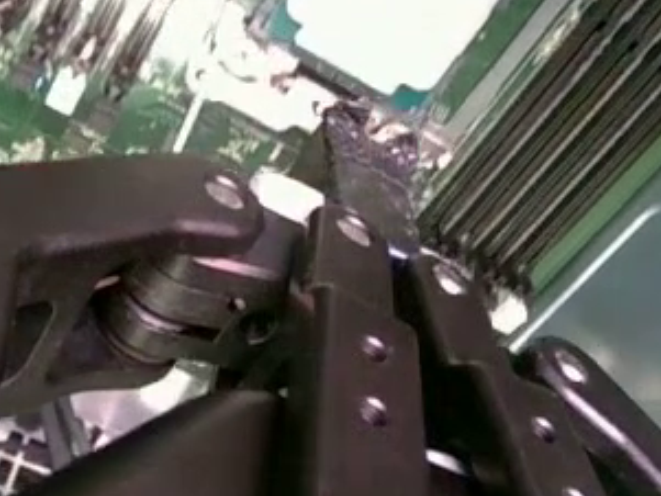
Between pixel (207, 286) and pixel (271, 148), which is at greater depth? For pixel (207, 286) versus pixel (271, 148), the deeper object is pixel (271, 148).
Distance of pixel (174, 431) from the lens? From the lens, pixel (174, 431) is about 0.08 meters away.
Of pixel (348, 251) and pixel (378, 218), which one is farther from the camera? As for pixel (378, 218) and pixel (348, 251), the farther away is pixel (378, 218).
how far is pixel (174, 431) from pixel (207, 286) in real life The 3D distance between pixel (207, 286) and pixel (174, 431) comes to 0.03 meters.
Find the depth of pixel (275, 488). From the lens, pixel (275, 488) is about 0.08 meters away.
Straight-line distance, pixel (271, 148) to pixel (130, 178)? The distance of pixel (271, 148) from pixel (130, 178) is about 0.13 meters.
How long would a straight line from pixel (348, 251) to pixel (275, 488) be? The vector from pixel (348, 251) to pixel (275, 488) has a length of 0.05 meters.
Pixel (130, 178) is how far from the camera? Relative to the camera, pixel (130, 178) sits at a depth of 0.11 meters.
